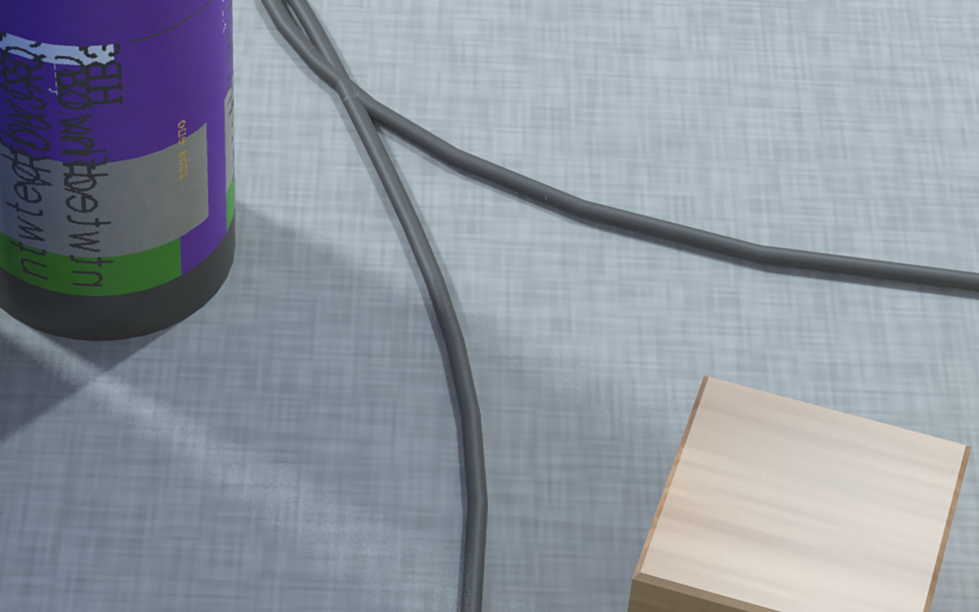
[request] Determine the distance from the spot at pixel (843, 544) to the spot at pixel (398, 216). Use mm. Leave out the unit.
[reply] 171
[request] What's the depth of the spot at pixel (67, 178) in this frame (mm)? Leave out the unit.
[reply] 602
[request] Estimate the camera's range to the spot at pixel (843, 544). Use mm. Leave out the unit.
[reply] 539
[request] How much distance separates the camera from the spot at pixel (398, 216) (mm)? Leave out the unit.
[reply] 669
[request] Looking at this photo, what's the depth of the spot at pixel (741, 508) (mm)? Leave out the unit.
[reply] 544
